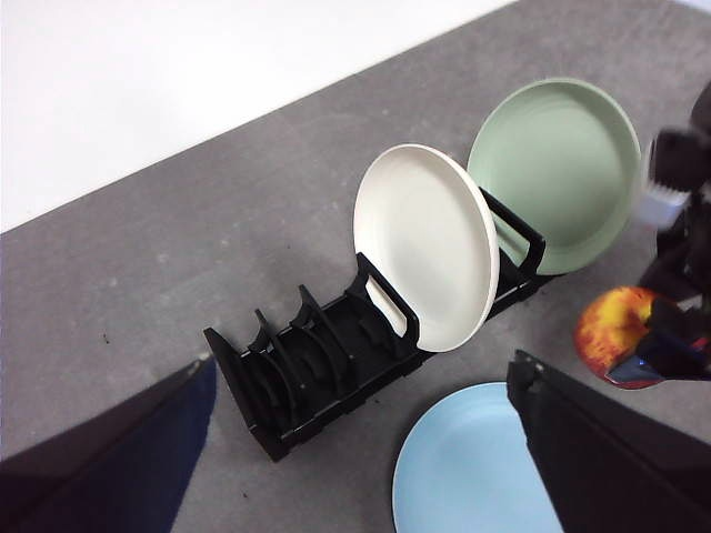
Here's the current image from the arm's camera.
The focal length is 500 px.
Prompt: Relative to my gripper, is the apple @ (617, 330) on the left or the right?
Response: right

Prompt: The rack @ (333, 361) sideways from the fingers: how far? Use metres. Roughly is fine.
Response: left by 0.03

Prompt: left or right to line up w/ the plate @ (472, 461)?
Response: right

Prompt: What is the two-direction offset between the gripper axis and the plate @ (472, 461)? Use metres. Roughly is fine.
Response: right by 0.10 / down by 0.25

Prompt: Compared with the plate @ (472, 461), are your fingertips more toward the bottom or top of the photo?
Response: top

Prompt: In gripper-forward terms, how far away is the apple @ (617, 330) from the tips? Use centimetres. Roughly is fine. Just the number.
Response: 20

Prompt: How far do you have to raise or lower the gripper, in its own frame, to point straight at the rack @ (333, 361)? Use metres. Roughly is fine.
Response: down by 0.19

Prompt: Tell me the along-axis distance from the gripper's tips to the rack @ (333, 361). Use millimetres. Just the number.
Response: 327

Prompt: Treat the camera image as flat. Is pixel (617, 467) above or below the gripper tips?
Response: below

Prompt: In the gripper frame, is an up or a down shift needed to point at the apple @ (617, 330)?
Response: down

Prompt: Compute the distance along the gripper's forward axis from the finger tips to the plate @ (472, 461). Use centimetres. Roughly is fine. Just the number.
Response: 25

